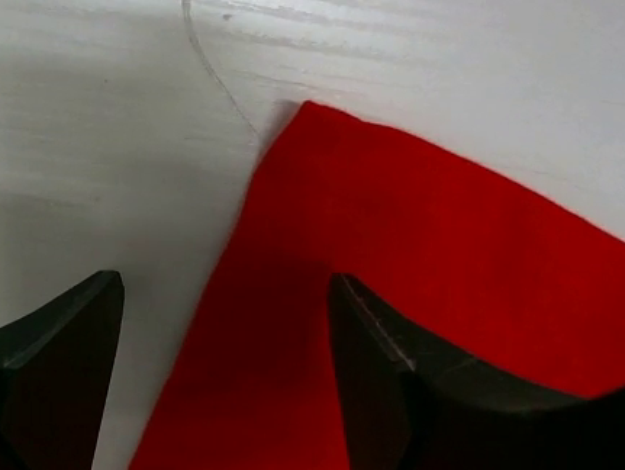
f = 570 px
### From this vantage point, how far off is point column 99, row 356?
4.9 in

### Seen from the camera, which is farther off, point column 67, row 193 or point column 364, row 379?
point column 67, row 193

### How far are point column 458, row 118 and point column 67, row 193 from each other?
4.1 in

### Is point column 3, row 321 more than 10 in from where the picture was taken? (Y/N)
N

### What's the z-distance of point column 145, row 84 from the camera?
5.3 in

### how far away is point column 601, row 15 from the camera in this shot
6.1 in

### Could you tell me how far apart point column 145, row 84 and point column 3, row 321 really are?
2.9 in

